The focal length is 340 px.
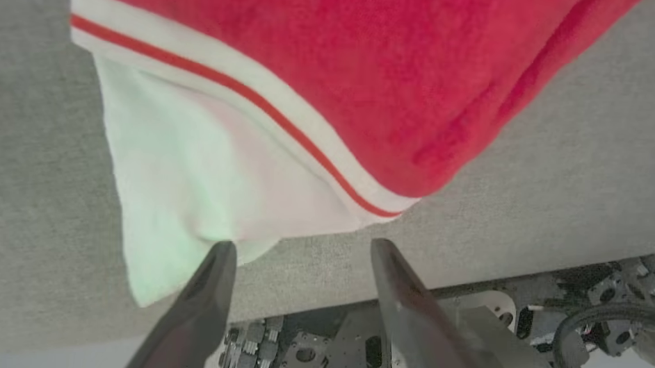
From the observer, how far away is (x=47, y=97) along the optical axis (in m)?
0.115

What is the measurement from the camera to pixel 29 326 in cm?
15.5

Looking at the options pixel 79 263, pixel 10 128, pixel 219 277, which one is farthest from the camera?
pixel 79 263

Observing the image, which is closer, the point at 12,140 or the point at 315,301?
the point at 12,140

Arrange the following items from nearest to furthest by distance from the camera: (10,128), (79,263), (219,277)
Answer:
1. (219,277)
2. (10,128)
3. (79,263)

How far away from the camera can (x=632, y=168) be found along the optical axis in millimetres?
169

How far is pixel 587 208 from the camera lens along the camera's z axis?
0.177 m

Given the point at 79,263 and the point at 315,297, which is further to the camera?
the point at 315,297

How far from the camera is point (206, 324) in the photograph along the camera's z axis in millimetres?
73

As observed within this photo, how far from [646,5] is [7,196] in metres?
0.261

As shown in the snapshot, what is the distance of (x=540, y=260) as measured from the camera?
0.196m

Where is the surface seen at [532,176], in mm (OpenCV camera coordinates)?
(94, -3, 161)

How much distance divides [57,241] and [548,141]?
0.714 ft

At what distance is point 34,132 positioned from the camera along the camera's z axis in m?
0.119

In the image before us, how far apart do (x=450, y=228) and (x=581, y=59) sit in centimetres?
8.6

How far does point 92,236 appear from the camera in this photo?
13.9cm

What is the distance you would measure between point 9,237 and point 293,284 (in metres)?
0.128

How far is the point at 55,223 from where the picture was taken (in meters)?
0.134

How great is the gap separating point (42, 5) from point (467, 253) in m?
0.203

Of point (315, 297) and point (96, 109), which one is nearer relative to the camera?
point (96, 109)

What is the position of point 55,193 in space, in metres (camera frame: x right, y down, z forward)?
(-0.108, 0.003, 0.128)

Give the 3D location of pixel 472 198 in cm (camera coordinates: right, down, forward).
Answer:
(6.7, 0.7, 16.1)
